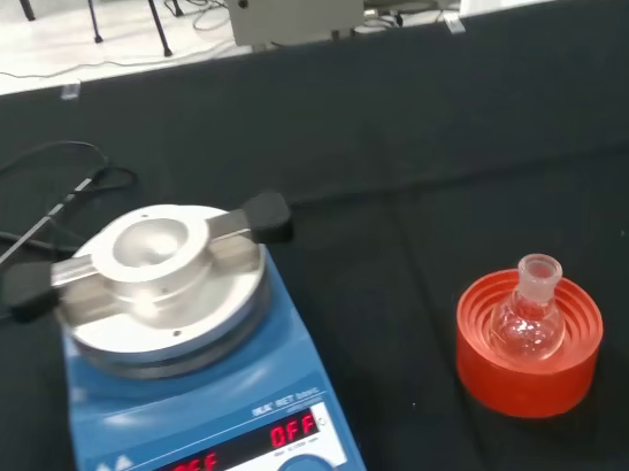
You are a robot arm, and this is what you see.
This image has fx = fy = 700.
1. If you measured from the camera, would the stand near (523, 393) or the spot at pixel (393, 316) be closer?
The stand near (523, 393).
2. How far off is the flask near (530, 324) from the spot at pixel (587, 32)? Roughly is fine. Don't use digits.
Fifty-five centimetres.
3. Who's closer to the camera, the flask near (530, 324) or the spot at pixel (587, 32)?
The flask near (530, 324).
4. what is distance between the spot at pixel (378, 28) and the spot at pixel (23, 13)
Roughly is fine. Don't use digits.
One hundred sixty centimetres.
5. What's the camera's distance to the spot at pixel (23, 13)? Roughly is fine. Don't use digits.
Three hundred ten centimetres.
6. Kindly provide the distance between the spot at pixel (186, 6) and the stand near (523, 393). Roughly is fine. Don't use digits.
Two hundred eighty centimetres.
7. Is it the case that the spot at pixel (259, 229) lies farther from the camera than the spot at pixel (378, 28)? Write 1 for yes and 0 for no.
0
